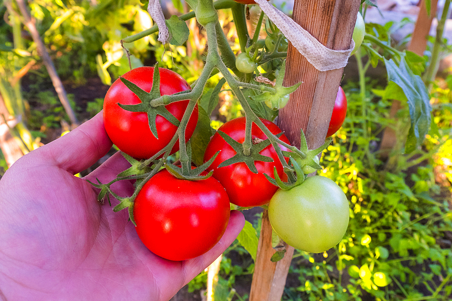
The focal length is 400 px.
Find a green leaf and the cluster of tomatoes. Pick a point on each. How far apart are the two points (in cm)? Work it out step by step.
Green leaf: at (413, 100), depth ≈ 34.1 cm
Cluster of tomatoes: at (210, 199), depth ≈ 27.4 cm
Difference in the image plane ≈ 18.5 cm
Depth difference = 34.1 - 27.4 = 6.7 cm
Straight-line distance = √(difference in the image plane² + depth difference²) = √(18.5² + 6.7²) = 19.7 cm
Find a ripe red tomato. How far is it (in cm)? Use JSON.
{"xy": [180, 215], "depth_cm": 27.1}
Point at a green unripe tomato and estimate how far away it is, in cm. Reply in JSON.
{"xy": [310, 214], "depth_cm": 25.6}
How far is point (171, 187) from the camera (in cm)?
27.2
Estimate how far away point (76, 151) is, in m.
0.341
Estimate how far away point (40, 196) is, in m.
0.315
